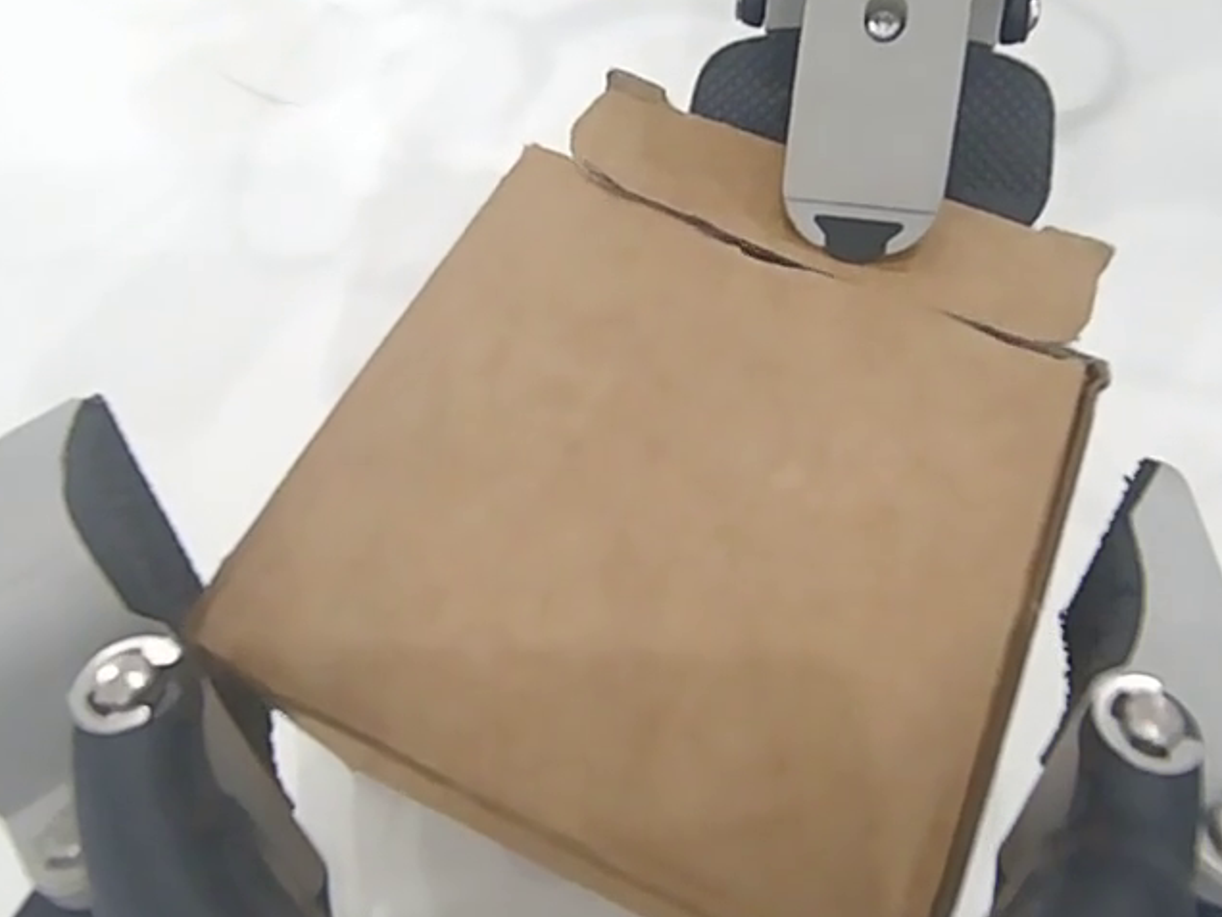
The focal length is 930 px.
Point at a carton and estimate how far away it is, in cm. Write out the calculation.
Position in the image: (654, 525)
Edge pixels: (386, 336), (1025, 655)
Size in pixels = sqrt((1025 - 386)^2 + (655 - 336)^2) = 714 px
True size ≈ 8.8 cm
Depth = focal length * true size / size in pixels = 930 * 8.8 / 714 = 11.5 cm
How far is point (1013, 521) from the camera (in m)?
0.112
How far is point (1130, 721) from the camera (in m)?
0.083
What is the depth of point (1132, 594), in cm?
10.0
